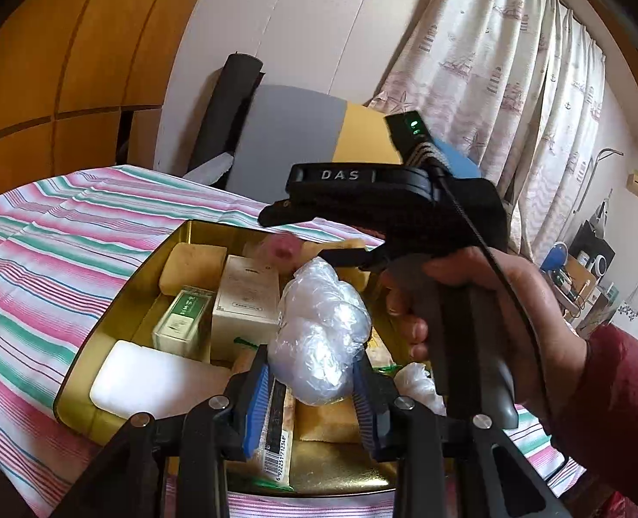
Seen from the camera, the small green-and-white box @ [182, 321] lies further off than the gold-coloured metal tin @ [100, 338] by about 0.053 m.
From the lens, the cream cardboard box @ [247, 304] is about 0.194 m away.
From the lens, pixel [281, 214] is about 0.200 m away.
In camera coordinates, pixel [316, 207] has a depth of 0.168 m.
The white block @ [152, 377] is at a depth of 0.140 m.
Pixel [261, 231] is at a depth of 0.318 m.
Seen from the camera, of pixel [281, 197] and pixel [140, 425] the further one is pixel [281, 197].
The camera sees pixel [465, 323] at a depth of 0.126 m.
